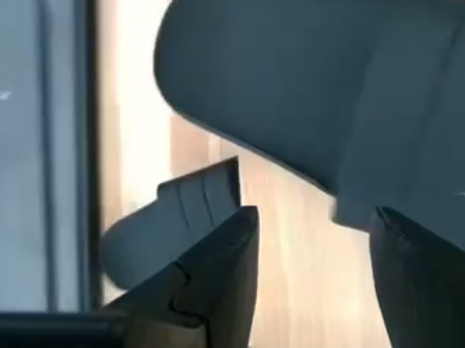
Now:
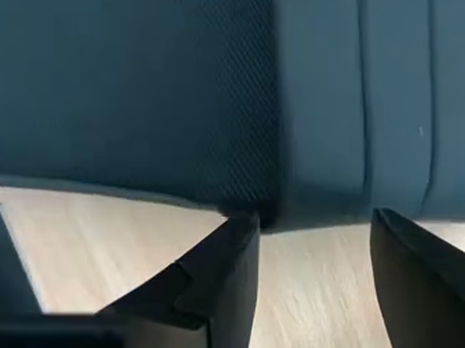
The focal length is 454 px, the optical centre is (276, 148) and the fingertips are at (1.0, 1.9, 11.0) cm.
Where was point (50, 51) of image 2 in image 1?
[267, 72]
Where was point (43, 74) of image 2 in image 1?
[260, 85]
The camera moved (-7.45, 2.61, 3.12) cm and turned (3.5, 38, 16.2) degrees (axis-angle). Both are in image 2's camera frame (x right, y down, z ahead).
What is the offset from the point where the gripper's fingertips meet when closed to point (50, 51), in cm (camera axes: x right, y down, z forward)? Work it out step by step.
Same point in image 1: (267, 72)
Lens distortion: small
Without the rotation = (267, 72) rotated by (-3.5, -38, -16.2) degrees = (-113, 142)
Shift in x = -113 - 50 = -163 px
Pixels from centre = -113 - 276 = -389 px
Depth = (focal length * move right - pixels from centre * move ahead) / shift = (454 * (-7.45) - (-389) * 3.12) / (-163) = (-3382.3 - (-1213.68)) / (-163) = -2168.62 / (-163) = 13.3 cm
Right of the camera = (x - centre x) * depth / focal length = (50 - 276) * 13.3 / 454 = -6.6 cm
Down from the camera = (y - centre y) * depth / focal length = (51 - 148) * 13.3 / 454 = -2.8 cm
Offset = (right, down, depth) - fingertips = (-6.6, -2.8, 13.3) - (1.0, 1.9, 11.0) = (-7.6, -4.7, 2.3) cm
Is that point where the fingertips would close? no
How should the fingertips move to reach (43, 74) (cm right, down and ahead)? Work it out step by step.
Same point in image 1: (260, 85)
Lens distortion: small
Without the rotation = (260, 85) rotated by (-3.5, -38, -16.2) degrees = (-120, 160)
Shift in x = -120 - 43 = -163 px
Pixels from centre = -120 - 276 = -396 px
Depth = (focal length * move right - pixels from centre * move ahead) / shift = (454 * (-7.45) - (-396) * 3.12) / (-163) = (-3382.3 - (-1235.52)) / (-163) = -2146.78 / (-163) = 13.2 cm
Right of the camera = (x - centre x) * depth / focal length = (43 - 276) * 13.2 / 454 = -6.8 cm
Down from the camera = (y - centre y) * depth / focal length = (74 - 148) * 13.2 / 454 = -2.2 cm
Offset = (right, down, depth) - fingertips = (-6.8, -2.2, 13.2) - (1.0, 1.9, 11.0) = (-7.8, -4.1, 2.2) cm
Is that point where the fingertips would close? no
